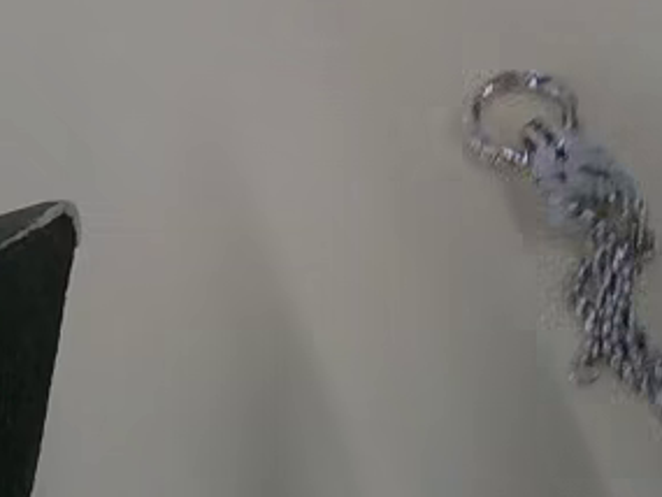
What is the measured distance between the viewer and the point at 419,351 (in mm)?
146

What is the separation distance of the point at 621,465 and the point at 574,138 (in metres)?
0.05

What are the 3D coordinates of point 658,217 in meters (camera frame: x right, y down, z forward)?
(0.052, -0.005, 0.147)

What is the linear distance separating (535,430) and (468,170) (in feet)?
0.15

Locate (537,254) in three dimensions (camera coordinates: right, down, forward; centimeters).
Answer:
(3.3, 0.1, 14.9)

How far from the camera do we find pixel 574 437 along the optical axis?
0.447 feet

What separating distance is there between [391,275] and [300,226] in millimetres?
18

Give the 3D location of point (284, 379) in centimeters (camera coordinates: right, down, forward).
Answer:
(-0.7, 2.0, 14.8)

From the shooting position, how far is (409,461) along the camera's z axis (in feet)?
0.46

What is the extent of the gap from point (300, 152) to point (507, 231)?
0.131ft

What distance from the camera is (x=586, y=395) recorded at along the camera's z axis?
0.14 metres

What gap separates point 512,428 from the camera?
0.14 meters

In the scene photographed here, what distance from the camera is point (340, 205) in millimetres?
159

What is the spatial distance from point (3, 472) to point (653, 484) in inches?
3.54

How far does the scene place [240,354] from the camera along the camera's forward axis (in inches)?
5.95

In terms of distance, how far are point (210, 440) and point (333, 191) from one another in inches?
1.82

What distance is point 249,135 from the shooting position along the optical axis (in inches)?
6.65

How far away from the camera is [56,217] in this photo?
95 millimetres
